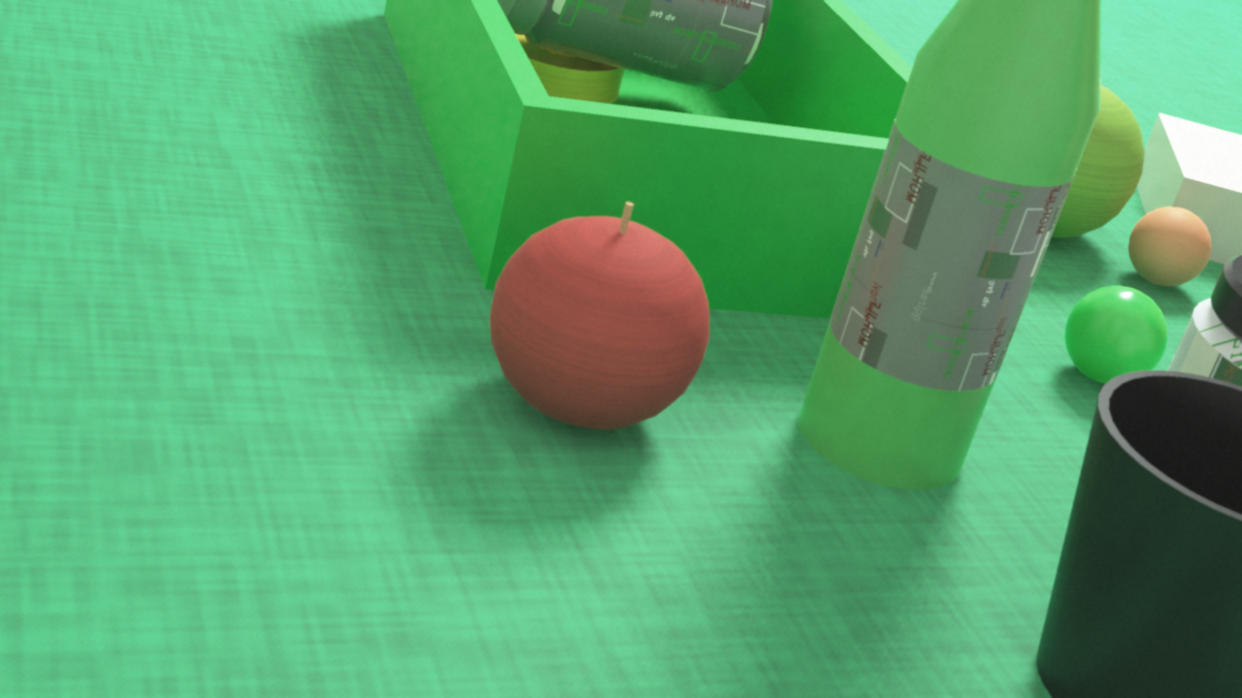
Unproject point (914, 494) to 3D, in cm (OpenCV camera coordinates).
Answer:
(10.0, 5.0, 56.8)

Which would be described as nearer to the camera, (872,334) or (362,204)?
(872,334)

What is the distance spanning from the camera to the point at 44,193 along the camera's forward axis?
2.021ft

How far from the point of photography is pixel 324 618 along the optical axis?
0.443m

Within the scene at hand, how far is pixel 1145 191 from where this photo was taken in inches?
34.95

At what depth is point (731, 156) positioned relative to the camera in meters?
0.625

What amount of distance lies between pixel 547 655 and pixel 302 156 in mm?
316

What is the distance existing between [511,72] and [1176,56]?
0.716 m

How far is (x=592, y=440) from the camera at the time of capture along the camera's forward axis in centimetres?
55.2

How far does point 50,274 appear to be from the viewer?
0.566 metres

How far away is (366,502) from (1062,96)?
24.2 cm

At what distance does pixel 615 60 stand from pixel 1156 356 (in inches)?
11.35

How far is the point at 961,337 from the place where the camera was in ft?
1.780

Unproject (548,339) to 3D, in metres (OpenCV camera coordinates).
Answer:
(-0.023, -0.003, 0.521)

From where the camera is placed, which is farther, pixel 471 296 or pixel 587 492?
pixel 471 296

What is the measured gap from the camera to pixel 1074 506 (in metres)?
0.473

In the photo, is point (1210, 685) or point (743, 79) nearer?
point (1210, 685)
